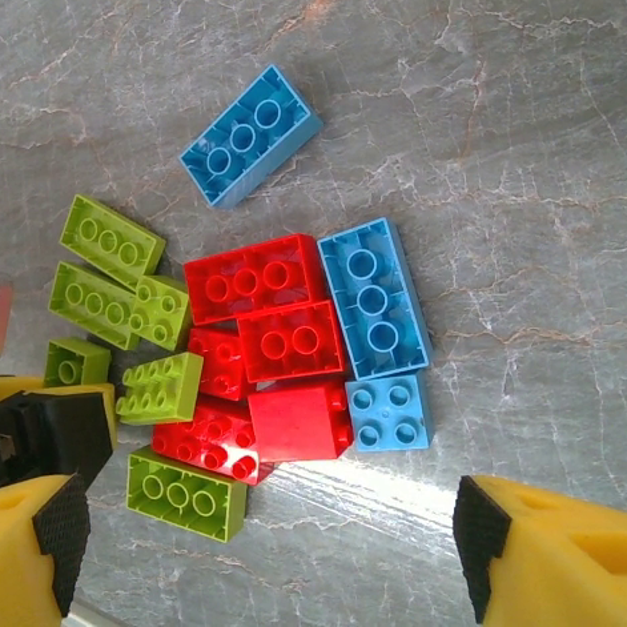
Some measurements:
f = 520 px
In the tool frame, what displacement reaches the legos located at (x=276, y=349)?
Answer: 0.3 cm to the right, 5.4 cm down, 14.3 cm forward
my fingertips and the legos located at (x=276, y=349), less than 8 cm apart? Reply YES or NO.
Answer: NO
